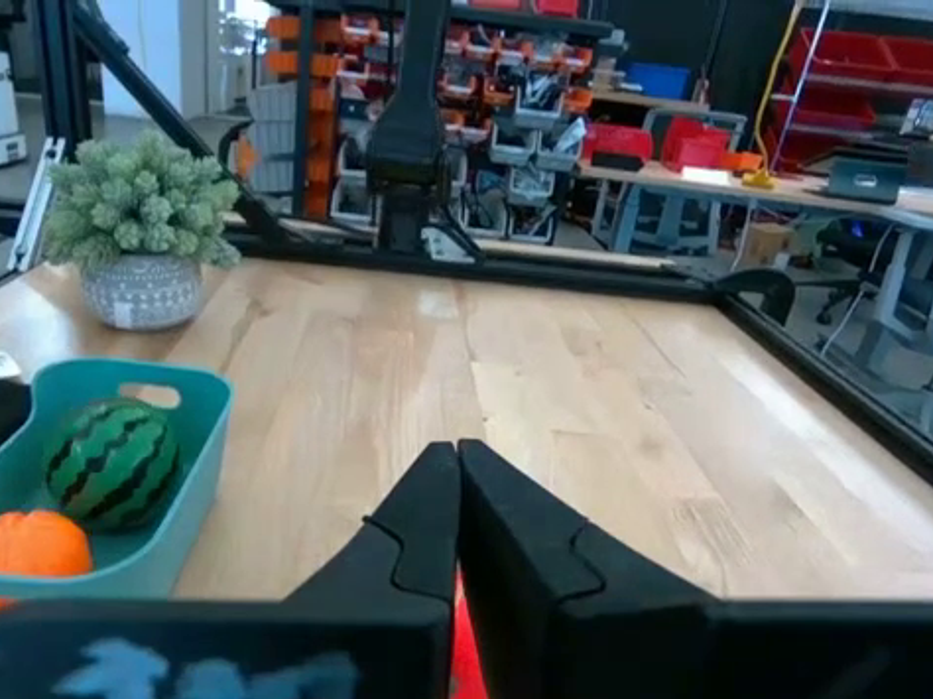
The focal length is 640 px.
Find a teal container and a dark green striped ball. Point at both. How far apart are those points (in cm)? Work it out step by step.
Teal container: at (140, 558), depth ≈ 22.3 cm
Dark green striped ball: at (115, 471), depth ≈ 28.2 cm
Offset in the image plane ≈ 4.0 cm
Depth offset = 28.2 − 22.3 = 5.9 cm
Distance = √(offset in the image plane² + depth offset²) = √(4.0² + 5.9²) = 7.1 cm
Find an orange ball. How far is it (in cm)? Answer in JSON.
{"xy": [30, 542], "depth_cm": 24.2}
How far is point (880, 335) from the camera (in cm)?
238.2
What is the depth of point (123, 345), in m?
0.48
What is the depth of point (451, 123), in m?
2.05
